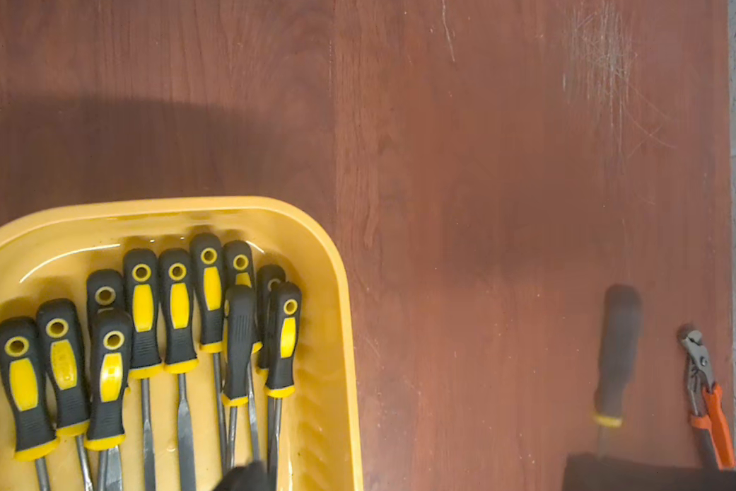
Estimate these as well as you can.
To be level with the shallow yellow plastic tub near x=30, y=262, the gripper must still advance 130 mm.
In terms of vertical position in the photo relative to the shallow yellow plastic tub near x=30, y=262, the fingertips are further down.
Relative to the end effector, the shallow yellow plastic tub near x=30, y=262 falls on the left.
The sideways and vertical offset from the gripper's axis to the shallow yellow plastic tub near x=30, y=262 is 187 mm left and 37 mm down.
